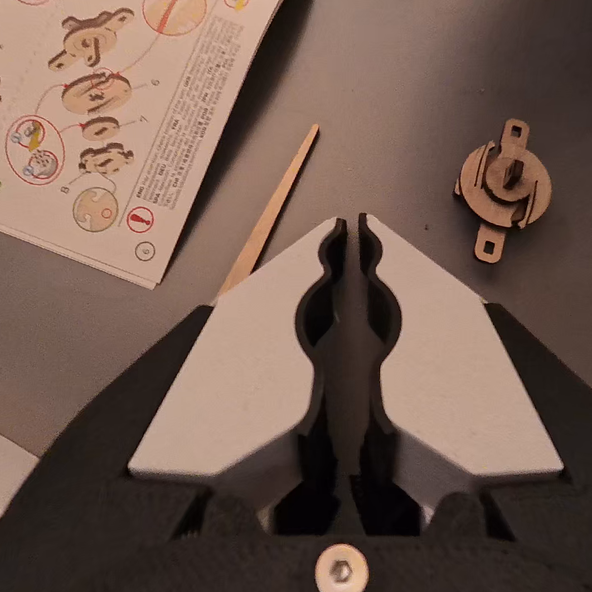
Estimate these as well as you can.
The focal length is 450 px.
### How far does the camera sit from point 224,353?
a) 9 cm
b) 5 cm
c) 15 cm
a)

### What's the distance to point 45,316 from the camera position?
a) 16 cm
b) 23 cm
a)

### Depth to point 323,309, please.
a) 11 cm
b) 6 cm
a)

### How much is the distance from point 381,140 to point 323,309?
a) 9 cm
b) 5 cm
c) 29 cm
d) 16 cm
a)

### Could you check which is nearer to the camera, point 295,85 or point 459,470?
a) point 459,470
b) point 295,85
a)

### Does point 381,140 lie beyond 7 cm of the camera?
a) Yes
b) No
a)

### Under 38 cm from the camera, point 218,180?
a) No
b) Yes
b)

